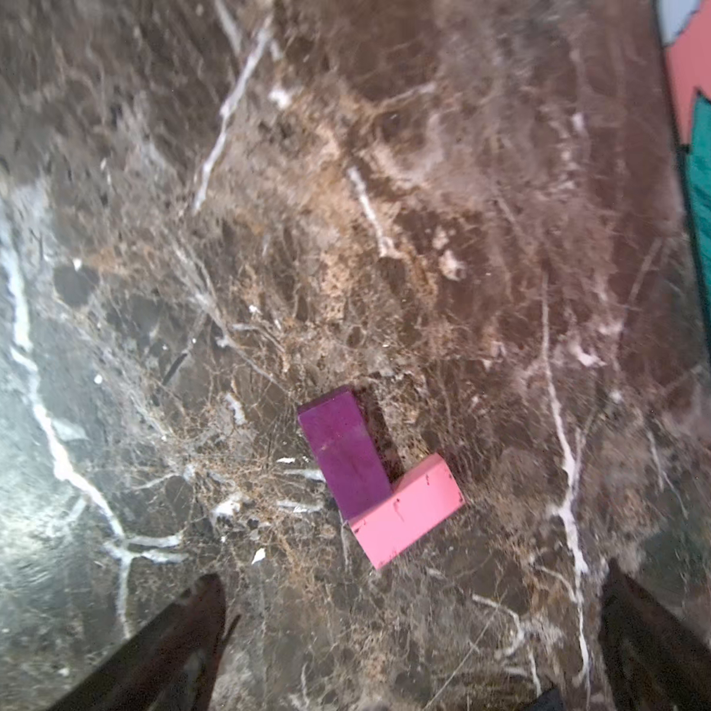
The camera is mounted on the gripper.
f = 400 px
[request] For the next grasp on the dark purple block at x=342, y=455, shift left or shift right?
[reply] left
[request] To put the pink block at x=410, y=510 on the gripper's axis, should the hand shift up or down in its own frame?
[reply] down
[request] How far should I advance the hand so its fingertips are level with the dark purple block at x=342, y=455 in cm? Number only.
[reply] 9.9
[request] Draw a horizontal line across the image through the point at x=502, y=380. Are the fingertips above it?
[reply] no
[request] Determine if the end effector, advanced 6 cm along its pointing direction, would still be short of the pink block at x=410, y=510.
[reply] yes
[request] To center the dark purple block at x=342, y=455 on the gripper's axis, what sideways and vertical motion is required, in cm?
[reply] left by 3.6, then down by 4.1
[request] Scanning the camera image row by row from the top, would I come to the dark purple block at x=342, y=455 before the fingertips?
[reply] yes
